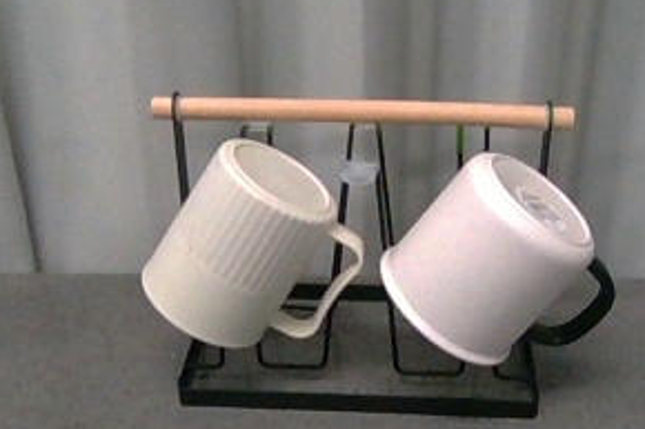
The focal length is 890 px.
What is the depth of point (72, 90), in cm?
63.7
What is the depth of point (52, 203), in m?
0.693
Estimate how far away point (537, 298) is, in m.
0.478
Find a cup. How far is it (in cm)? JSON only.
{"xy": [247, 230], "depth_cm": 47.5}
